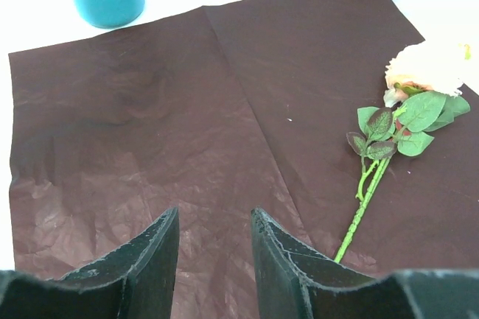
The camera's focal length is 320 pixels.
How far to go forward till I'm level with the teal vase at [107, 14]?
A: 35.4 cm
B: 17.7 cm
A

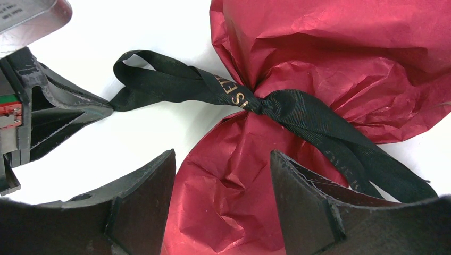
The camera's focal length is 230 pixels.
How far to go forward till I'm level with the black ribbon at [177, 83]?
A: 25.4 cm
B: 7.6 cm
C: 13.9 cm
B

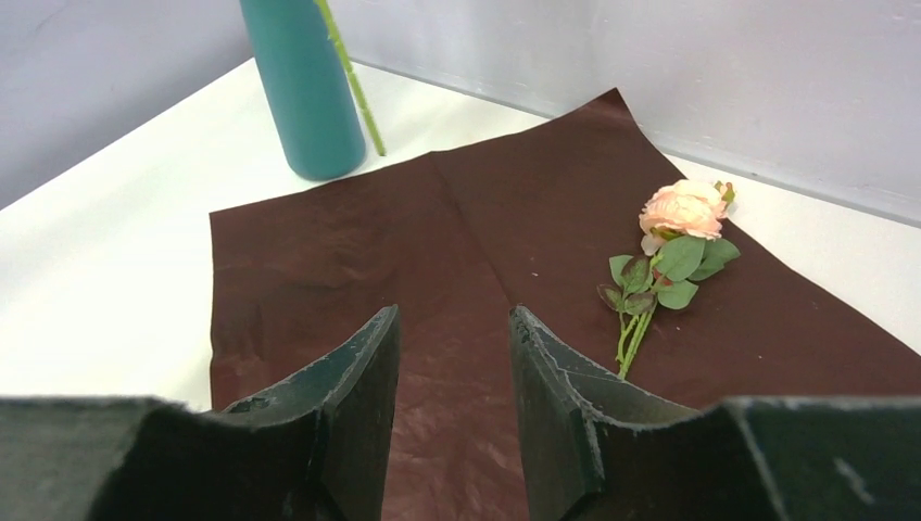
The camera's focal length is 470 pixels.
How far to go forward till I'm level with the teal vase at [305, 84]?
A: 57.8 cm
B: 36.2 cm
B

